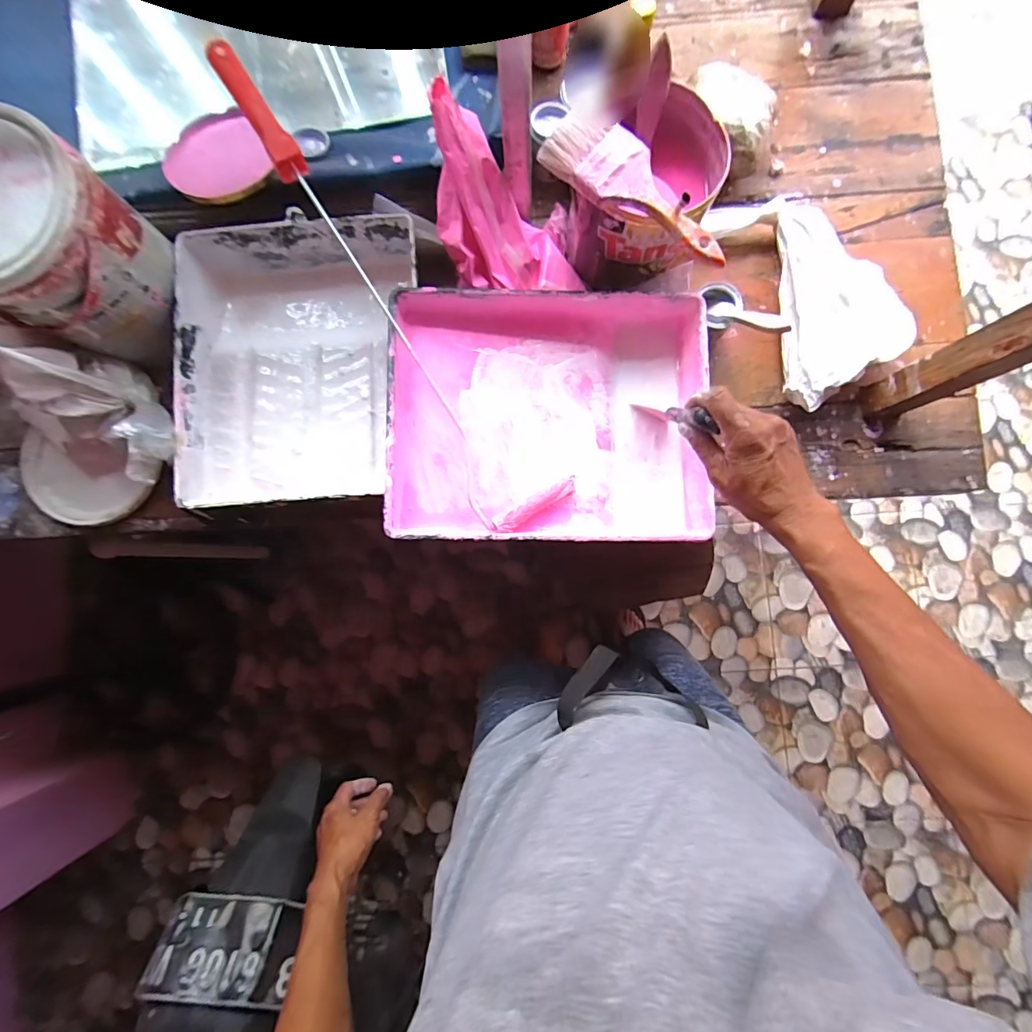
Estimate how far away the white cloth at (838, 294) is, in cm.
54.8
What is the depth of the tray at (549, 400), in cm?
53.4
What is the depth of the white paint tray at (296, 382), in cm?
58.7
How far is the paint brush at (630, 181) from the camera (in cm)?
44.1
